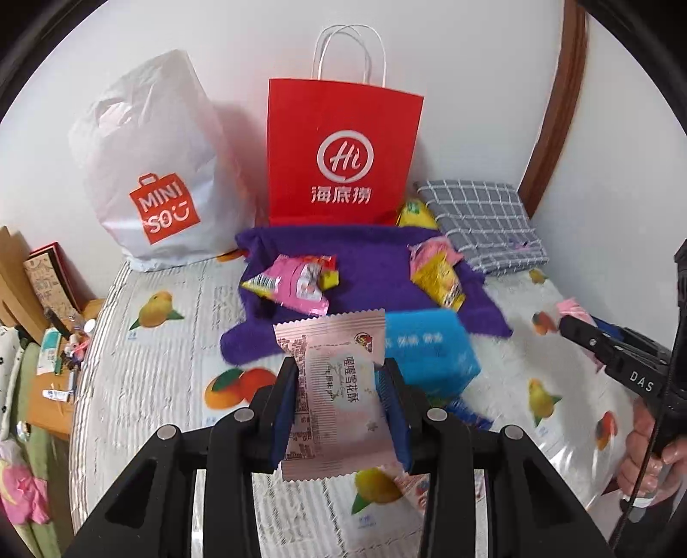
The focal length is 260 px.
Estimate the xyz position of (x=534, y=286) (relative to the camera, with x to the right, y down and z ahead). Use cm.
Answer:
(41.3, -2.4, 44.5)

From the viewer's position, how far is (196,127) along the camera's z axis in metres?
0.232

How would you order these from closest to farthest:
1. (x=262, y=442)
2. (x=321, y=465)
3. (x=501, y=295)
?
(x=262, y=442), (x=321, y=465), (x=501, y=295)

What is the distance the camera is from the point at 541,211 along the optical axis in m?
0.563

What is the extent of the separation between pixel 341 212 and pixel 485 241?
296 mm

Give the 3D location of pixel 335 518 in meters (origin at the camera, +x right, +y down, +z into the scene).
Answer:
(-0.002, 0.190, 0.169)

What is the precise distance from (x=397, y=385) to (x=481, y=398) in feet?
0.806

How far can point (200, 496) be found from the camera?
162 millimetres

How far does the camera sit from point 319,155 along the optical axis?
1.103ft

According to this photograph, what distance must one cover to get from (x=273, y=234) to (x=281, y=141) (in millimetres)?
146

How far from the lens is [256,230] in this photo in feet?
1.258

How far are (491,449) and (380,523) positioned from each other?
18.4cm

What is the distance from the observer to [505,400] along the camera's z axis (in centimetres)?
26.6

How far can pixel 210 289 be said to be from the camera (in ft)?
1.119

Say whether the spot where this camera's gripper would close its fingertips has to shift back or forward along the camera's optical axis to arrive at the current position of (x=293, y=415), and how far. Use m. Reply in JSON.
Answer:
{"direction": "back", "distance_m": 0.033}

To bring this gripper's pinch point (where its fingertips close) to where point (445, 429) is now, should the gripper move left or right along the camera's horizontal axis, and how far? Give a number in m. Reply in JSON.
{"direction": "right", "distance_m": 0.032}

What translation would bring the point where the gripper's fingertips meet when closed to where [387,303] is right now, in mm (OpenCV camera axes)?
(67, -28, 226)

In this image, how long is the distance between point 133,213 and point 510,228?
0.743 metres

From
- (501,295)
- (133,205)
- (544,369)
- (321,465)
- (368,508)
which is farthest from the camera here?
(501,295)

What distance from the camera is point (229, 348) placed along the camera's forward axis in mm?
260

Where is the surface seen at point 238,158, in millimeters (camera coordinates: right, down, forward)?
(-175, -246, 395)

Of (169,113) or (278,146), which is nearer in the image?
(169,113)

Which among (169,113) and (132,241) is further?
(132,241)

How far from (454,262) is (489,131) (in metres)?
0.374

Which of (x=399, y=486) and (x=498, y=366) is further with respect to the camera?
(x=498, y=366)

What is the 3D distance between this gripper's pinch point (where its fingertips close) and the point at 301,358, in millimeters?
25

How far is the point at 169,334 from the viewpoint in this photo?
281 millimetres
